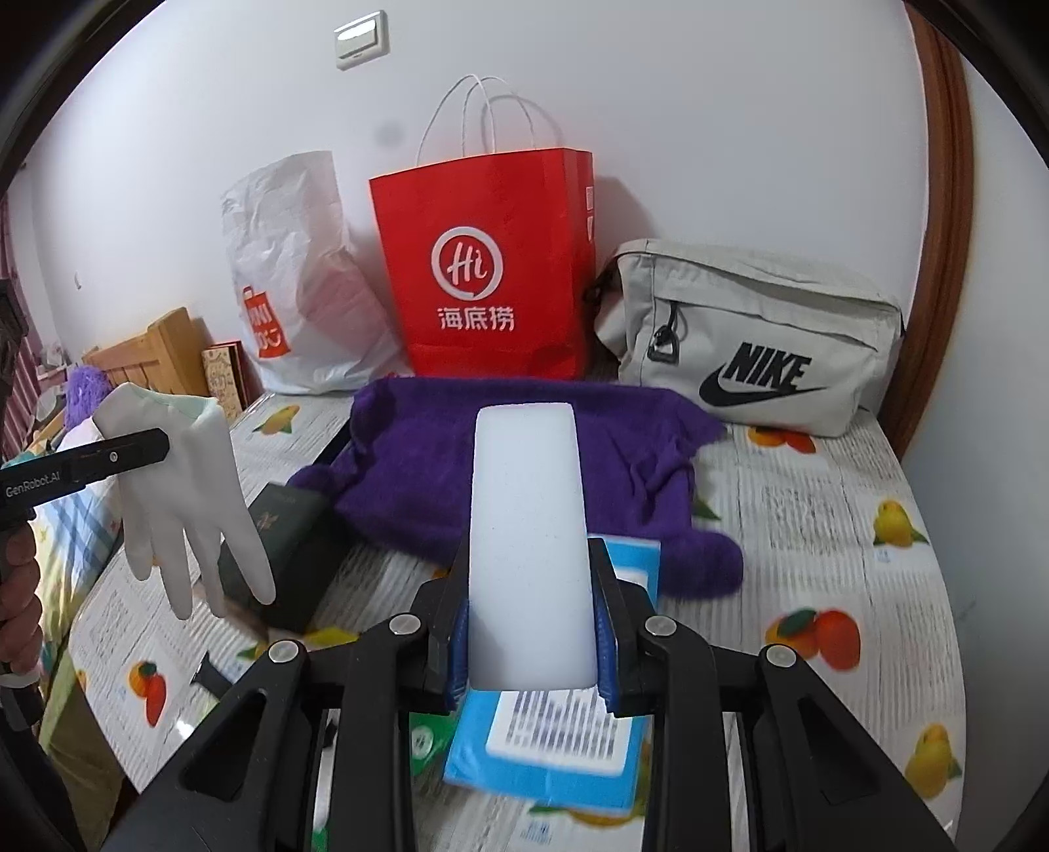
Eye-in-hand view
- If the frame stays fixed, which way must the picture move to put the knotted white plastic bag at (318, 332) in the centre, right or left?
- right
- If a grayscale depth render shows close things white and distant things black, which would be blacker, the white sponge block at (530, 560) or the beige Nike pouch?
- the beige Nike pouch
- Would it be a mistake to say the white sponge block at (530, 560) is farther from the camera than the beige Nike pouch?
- yes
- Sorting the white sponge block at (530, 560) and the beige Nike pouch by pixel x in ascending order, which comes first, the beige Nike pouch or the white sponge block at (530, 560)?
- the white sponge block
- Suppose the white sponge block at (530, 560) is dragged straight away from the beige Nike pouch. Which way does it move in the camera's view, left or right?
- left
